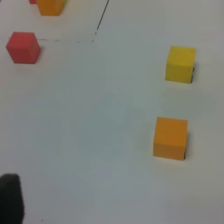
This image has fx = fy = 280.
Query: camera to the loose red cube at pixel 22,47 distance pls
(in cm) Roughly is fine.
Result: Roughly 46 cm.
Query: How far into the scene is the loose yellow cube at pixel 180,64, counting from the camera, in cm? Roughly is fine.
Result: Maybe 42 cm.
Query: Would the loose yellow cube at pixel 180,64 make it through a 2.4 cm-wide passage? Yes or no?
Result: No.
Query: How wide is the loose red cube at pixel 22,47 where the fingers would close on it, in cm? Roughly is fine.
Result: 6 cm wide.
